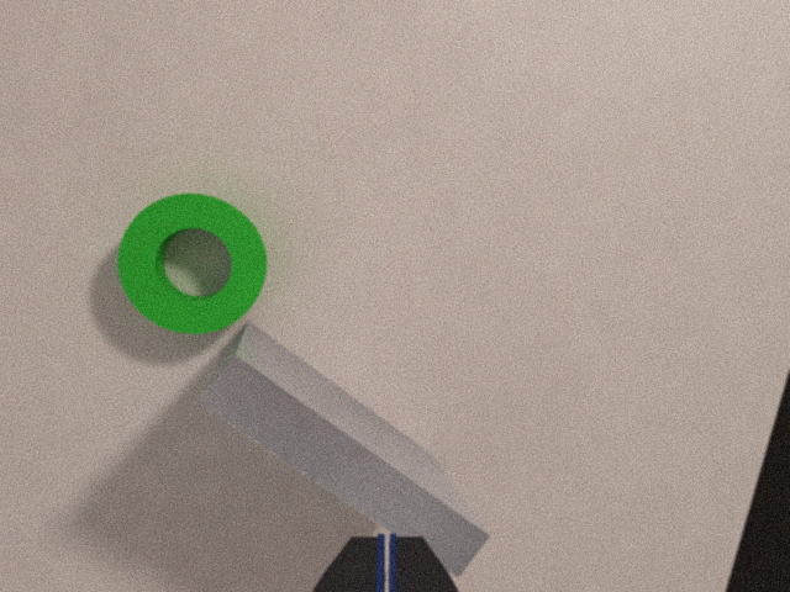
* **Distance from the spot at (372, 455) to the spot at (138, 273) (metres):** 0.13 metres
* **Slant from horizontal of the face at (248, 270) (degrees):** 0 degrees
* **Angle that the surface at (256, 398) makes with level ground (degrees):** 0 degrees
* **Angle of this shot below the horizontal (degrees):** 77 degrees
